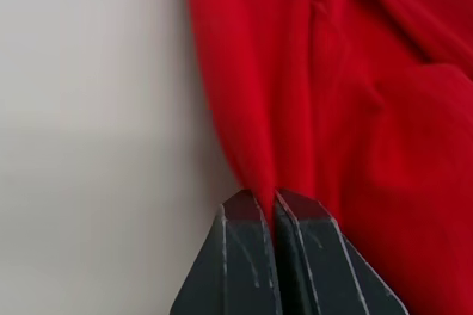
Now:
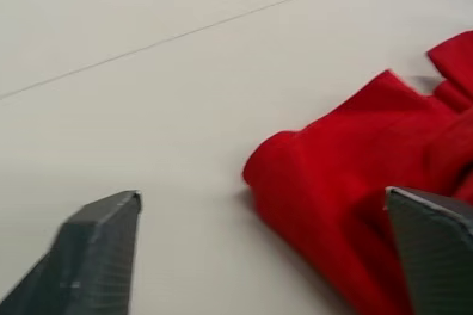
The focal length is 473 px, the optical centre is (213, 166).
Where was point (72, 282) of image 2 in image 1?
on the gripper
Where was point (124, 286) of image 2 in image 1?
on the gripper
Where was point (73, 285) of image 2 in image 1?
on the gripper
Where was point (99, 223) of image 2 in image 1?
on the gripper
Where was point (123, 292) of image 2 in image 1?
on the gripper
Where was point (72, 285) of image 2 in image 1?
on the gripper
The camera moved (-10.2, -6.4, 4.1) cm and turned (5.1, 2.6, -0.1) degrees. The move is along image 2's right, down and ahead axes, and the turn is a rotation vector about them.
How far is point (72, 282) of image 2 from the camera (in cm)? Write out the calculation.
Match in image 1: it moves with the camera, so can't triangulate
Estimated depth ≈ 6.5 cm
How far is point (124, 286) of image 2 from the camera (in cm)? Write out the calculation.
Match in image 1: it moves with the camera, so can't triangulate
Estimated depth ≈ 8.1 cm
